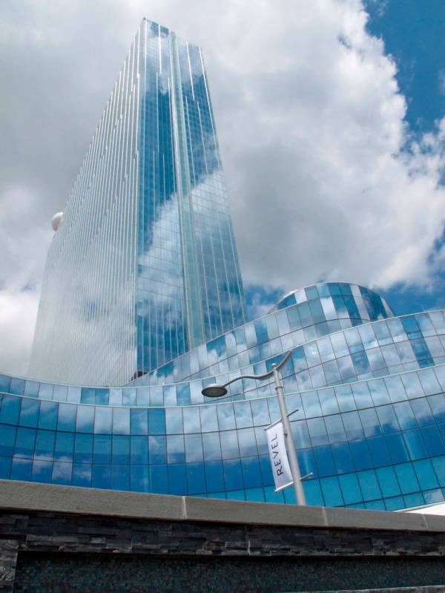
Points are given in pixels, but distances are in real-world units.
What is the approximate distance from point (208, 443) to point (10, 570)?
40974 millimetres

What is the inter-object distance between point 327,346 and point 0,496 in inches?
2082

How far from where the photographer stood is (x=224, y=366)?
71.2 metres

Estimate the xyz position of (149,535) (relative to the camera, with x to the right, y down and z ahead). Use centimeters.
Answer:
(-119, 387, 799)

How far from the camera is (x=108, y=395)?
58562 millimetres

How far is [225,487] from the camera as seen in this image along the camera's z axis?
43.7m

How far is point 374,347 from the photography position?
55.7m

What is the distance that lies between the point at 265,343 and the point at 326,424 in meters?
24.3

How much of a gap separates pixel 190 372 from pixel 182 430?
28.8 m

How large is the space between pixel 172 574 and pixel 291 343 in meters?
57.8

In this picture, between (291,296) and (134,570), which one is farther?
(291,296)

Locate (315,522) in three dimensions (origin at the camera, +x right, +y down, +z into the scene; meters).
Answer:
(1.82, 4.42, 9.63)

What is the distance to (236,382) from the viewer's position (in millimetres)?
65125

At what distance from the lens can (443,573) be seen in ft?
36.0

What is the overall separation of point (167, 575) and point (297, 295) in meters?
62.1

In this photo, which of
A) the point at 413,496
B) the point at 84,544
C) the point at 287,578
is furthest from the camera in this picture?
the point at 413,496

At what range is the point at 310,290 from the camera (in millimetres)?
67875

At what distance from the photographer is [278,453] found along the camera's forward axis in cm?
1548

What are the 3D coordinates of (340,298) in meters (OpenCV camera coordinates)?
(15.82, 0.30, 66.31)

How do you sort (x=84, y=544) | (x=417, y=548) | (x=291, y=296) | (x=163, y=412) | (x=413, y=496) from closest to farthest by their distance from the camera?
(x=84, y=544) → (x=417, y=548) → (x=413, y=496) → (x=163, y=412) → (x=291, y=296)

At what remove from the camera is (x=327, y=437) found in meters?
43.4

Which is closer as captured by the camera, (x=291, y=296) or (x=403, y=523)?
(x=403, y=523)

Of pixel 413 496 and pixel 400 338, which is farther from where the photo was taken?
pixel 400 338
